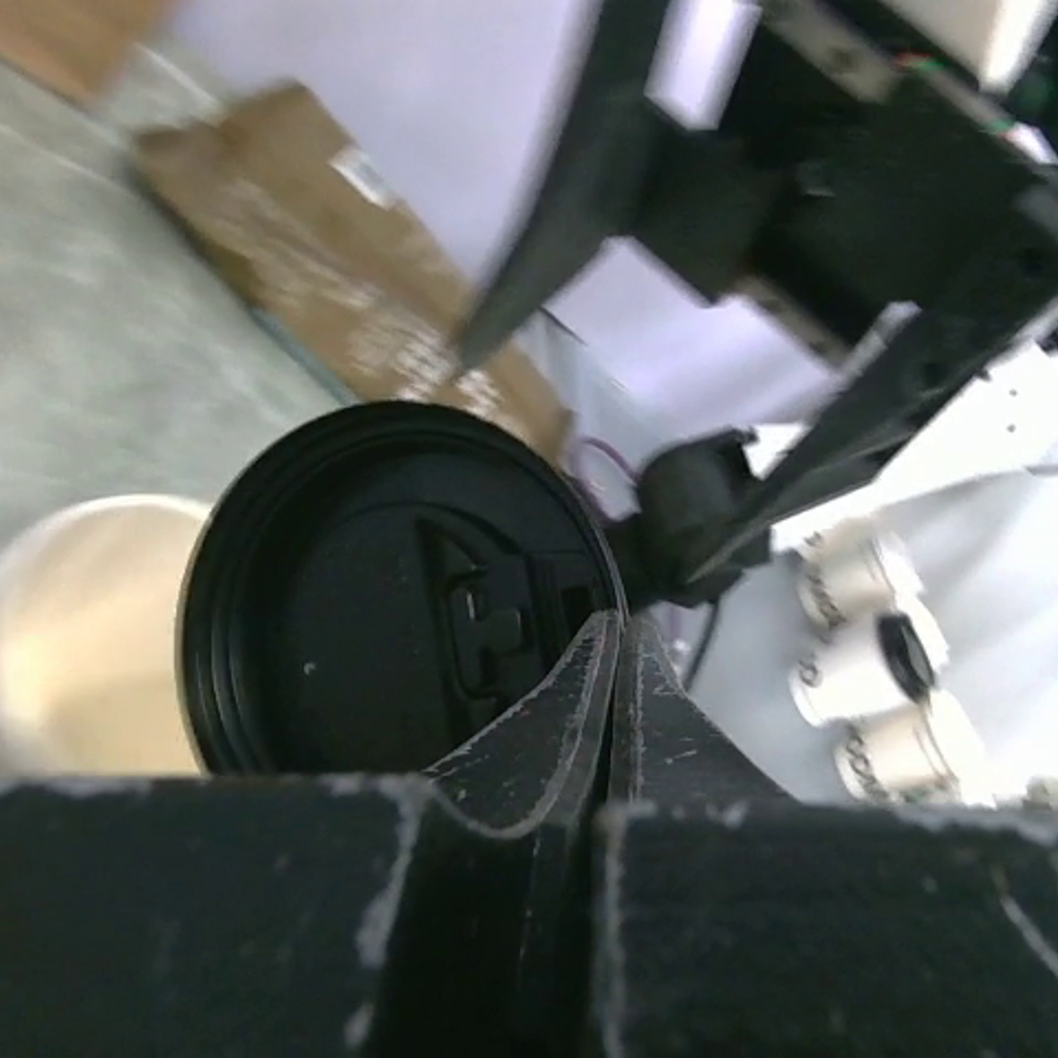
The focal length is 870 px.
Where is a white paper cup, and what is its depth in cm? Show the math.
Pixel: (865, 574)
Opposite edges: (799, 589), (910, 562)
Apparent span = √((910 − 799)² + (589 − 562)²) = 114 px
Real span ≈ 12.6 cm
Distance from the camera = focal length × real span / apparent span = 870 × 12.6 / 114 = 96.2 cm
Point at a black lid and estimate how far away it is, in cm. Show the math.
Pixel: (400, 567)
Opposite edges: (192, 728), (541, 461)
Apparent span = √((541 − 192)² + (728 − 461)²) = 439 px
Real span ≈ 8.2 cm
Distance from the camera = focal length × real span / apparent span = 870 × 8.2 / 439 = 16.3 cm
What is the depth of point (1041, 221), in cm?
18.0
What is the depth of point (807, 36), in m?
0.201
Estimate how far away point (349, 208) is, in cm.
50.9
